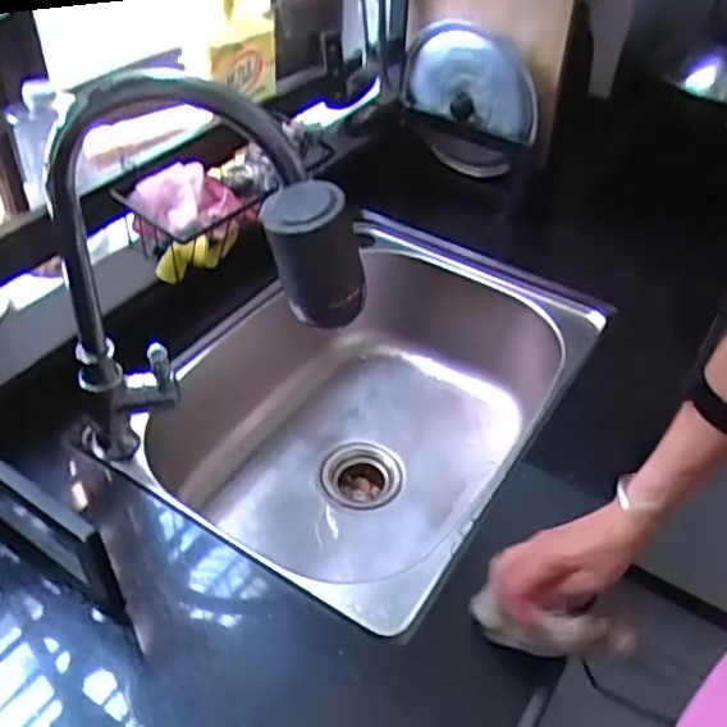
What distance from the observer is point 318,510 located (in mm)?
971

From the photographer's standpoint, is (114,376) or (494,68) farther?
(494,68)

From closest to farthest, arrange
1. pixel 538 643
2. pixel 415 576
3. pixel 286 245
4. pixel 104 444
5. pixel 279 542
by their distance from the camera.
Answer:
pixel 286 245 → pixel 538 643 → pixel 415 576 → pixel 104 444 → pixel 279 542

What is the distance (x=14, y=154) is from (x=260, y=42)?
307 mm

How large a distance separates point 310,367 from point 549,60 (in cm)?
53.7

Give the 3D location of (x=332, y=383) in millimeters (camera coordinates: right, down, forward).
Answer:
(-45, 29, 1058)

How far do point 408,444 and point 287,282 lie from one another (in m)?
0.537

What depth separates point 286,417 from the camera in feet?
3.357

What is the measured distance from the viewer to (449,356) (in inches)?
45.66

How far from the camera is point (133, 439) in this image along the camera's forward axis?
792 mm

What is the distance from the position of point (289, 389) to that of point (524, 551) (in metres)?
0.492

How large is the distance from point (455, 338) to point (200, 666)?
665 mm

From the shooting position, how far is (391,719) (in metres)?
0.577

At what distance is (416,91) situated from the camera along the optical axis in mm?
1104

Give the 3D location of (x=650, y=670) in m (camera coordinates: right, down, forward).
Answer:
(0.296, 0.316, 0.757)

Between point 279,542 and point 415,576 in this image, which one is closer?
point 415,576

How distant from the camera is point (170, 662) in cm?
60.3

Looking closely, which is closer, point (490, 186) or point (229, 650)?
point (229, 650)

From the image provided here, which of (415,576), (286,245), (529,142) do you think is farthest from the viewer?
(529,142)

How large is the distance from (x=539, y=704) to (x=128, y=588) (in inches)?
14.41

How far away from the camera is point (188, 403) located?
3.109 feet

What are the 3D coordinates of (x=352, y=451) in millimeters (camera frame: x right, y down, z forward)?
(-15, 123, 1031)

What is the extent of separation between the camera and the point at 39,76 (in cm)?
71.3
